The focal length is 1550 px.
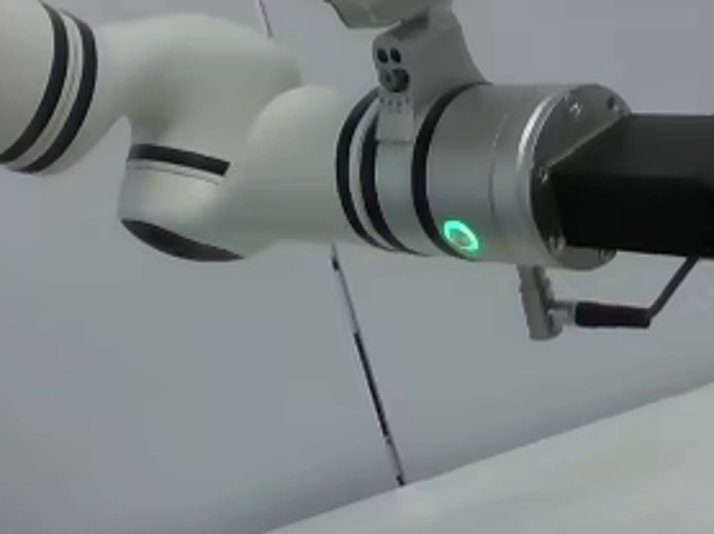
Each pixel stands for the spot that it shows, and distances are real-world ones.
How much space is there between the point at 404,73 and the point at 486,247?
6.3cm

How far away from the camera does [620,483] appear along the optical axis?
75.6 cm

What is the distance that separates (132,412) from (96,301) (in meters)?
0.063

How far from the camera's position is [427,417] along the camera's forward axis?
875 mm

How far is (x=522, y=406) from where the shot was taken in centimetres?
88.3

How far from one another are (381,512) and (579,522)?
0.138 m

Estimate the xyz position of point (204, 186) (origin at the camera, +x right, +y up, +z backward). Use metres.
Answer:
(-0.057, 0.030, -0.578)

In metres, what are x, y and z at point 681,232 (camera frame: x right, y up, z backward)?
(0.092, 0.010, -0.438)

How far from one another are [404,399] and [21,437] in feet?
0.688

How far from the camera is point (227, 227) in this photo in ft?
1.906

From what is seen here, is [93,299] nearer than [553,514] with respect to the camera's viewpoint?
No

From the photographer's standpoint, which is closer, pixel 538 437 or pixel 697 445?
pixel 697 445

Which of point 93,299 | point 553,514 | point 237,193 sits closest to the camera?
point 237,193

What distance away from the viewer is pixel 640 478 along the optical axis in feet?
2.479

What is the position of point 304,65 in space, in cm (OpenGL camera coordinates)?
(-2.8, 10.9, -84.3)

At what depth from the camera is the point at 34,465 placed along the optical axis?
83.9cm

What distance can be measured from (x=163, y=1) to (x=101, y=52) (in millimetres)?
283

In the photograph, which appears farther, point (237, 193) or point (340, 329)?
point (340, 329)

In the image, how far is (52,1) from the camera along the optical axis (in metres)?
0.818

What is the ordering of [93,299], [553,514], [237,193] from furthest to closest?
[93,299] → [553,514] → [237,193]

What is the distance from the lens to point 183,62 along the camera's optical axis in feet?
1.865

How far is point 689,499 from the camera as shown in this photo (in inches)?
27.77

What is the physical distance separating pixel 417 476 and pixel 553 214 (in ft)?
1.403
